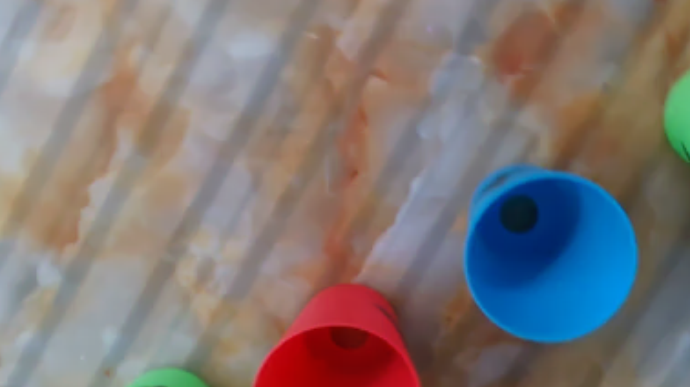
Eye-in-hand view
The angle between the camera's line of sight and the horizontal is 78°.
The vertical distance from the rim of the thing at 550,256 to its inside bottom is 4 inches.
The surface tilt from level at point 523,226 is 3°.
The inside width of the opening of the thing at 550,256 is 3 inches.
